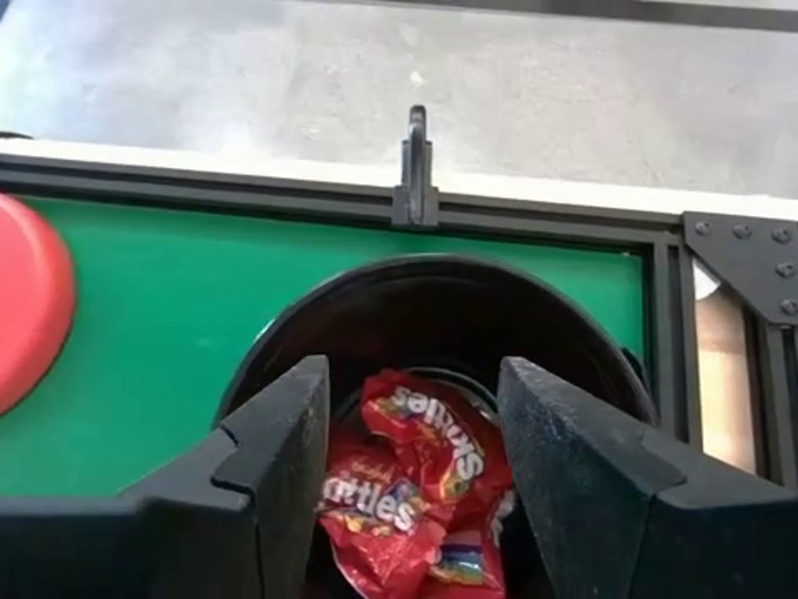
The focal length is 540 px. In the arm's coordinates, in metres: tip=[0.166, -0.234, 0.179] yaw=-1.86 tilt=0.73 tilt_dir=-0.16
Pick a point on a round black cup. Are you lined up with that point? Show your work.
Round black cup: pixel (436, 310)
Where the gripper would land, going straight down: (436, 447)
Offset right in the picture: about 0.001 m
Offset up in the picture: about 0.055 m
Picture right, in the arm's axes = (cos(yaw), sin(yaw)) = (cos(-1.86), sin(-1.86)) = (-0.285, -0.958)
Picture up, in the arm's axes = (-sin(yaw), cos(yaw)) = (0.958, -0.285)
Move = offset right * picture right + offset up * picture up = 0.001 * (-0.285, -0.958) + 0.055 * (0.958, -0.285) = (0.052, -0.017) m
Goal = tip + move = (0.166, -0.234) + (0.052, -0.017) = (0.218, -0.251) m
Length of the move = sqrt(0.052^2 + (-0.017)^2) = 0.055 m
Lined up (within 0.02 m)? 0.055 >= 0.02, so no
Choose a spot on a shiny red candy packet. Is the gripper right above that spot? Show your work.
Shiny red candy packet: pixel (384, 529)
Where the gripper would land, going straight down: (436, 447)
Offset right in the picture: about -0.023 m
Offset up in the picture: about -0.033 m
Picture right, in the arm's axes = (cos(yaw), sin(yaw)) = (cos(-1.86), sin(-1.86)) = (-0.285, -0.958)
Picture up, in the arm's axes = (-sin(yaw), cos(yaw)) = (0.958, -0.285)
Move = offset right * picture right + offset up * picture up = -0.023 * (-0.285, -0.958) + (-0.033) * (0.958, -0.285) = (-0.025, 0.031) m
Goal = tip + move = (0.166, -0.234) + (-0.025, 0.031) = (0.141, -0.203) m
Length of the move = sqrt((-0.025)^2 + 0.031^2) = 0.040 m
Lined up (within 0.02 m)? 0.040 >= 0.02, so no
